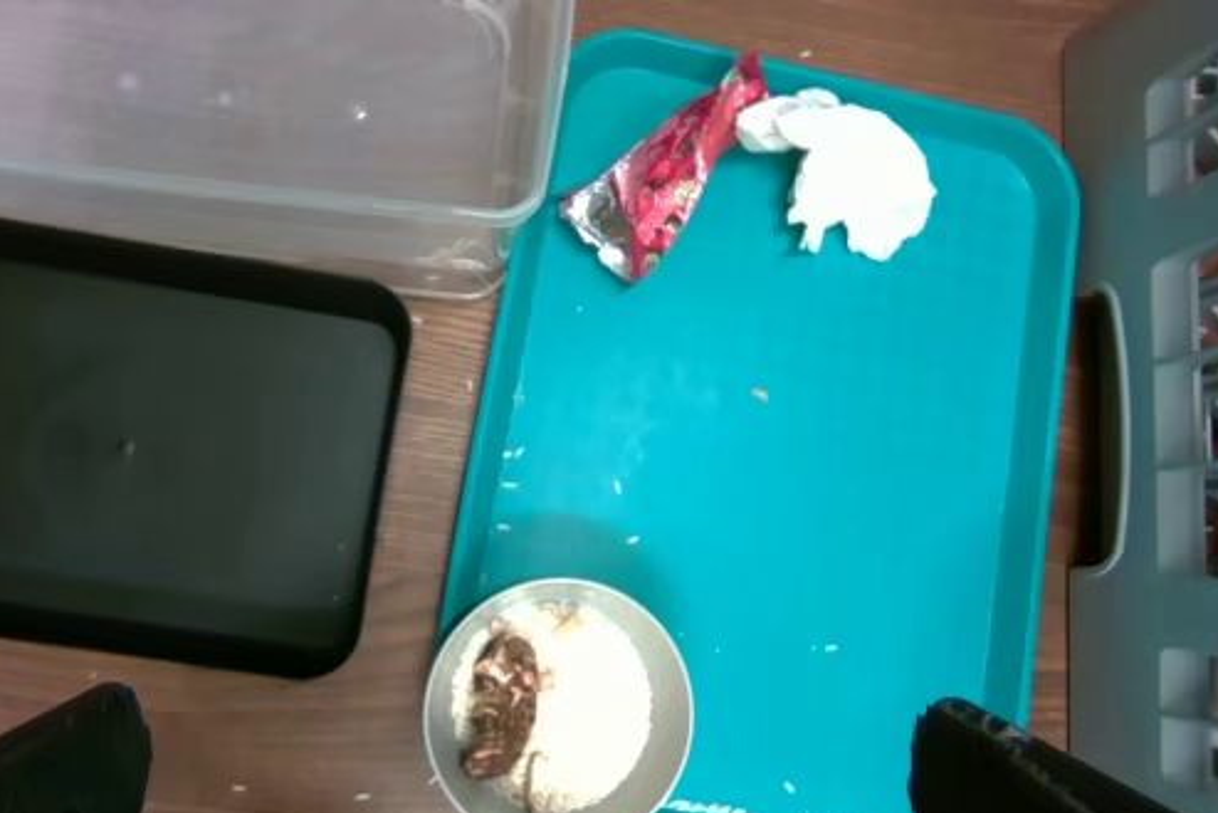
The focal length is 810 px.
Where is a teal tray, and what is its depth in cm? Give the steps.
Location: (814, 520)
Endpoints: (479, 411), (1046, 512)
Size in pixels = √((1046 - 479)² + (512 - 411)²) = 576 px
Real size ≈ 30.5 cm
Distance = focal length · real size / size in pixels = 810 · 30.5 / 576 = 42.9 cm
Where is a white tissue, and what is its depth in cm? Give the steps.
Location: (863, 184)
Endpoints: (799, 92), (892, 252)
Size in pixels = √((892 - 799)² + (252 - 92)²) = 185 px
Real size ≈ 9.7 cm
Distance = focal length · real size / size in pixels = 810 · 9.7 / 185 = 42.5 cm
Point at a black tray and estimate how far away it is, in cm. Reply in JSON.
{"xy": [72, 460], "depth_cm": 38.9}
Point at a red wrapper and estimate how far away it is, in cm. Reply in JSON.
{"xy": [626, 213], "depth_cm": 40.4}
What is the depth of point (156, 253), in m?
0.383
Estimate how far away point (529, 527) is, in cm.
40.6
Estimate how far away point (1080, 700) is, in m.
0.418
